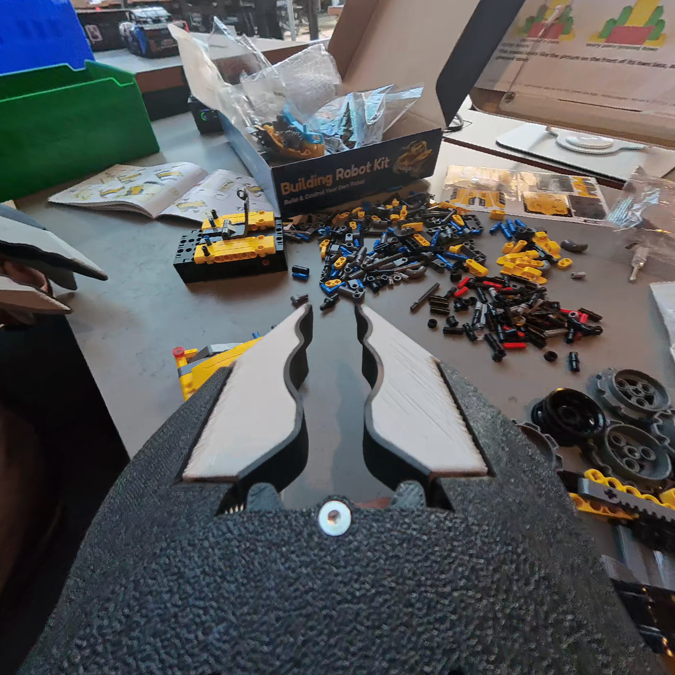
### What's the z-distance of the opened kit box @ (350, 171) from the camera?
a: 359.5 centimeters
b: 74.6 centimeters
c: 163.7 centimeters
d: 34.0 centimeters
d

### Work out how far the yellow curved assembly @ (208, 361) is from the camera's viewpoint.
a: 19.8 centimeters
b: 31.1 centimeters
a

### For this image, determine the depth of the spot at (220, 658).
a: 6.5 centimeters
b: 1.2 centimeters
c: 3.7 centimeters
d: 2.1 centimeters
c

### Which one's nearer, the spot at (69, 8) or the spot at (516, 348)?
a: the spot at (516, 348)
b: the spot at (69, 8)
a

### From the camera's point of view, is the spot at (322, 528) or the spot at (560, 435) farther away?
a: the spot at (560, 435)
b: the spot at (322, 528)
a

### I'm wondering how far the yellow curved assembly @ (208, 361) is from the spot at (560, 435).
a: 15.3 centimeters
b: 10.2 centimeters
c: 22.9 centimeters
c

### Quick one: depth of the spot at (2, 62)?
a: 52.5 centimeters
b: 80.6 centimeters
a

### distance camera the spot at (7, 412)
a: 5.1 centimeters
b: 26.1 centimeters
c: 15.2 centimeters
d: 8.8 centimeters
b

